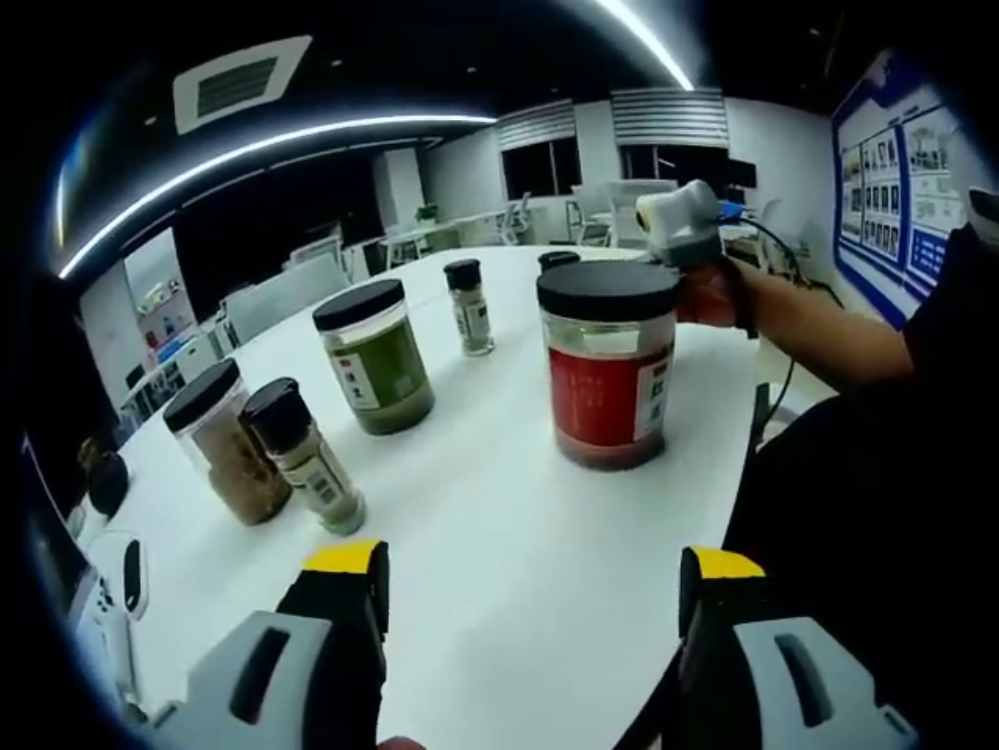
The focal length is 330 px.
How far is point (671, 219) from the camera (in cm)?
23.4
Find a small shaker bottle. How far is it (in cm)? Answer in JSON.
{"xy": [305, 458], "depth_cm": 15.7}
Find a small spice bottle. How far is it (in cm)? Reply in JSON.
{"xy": [470, 307], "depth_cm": 34.5}
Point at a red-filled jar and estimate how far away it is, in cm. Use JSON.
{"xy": [609, 369], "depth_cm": 17.0}
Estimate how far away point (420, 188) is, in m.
5.12
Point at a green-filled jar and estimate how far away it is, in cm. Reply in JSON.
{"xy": [376, 357], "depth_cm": 23.9}
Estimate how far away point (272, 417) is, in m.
0.14
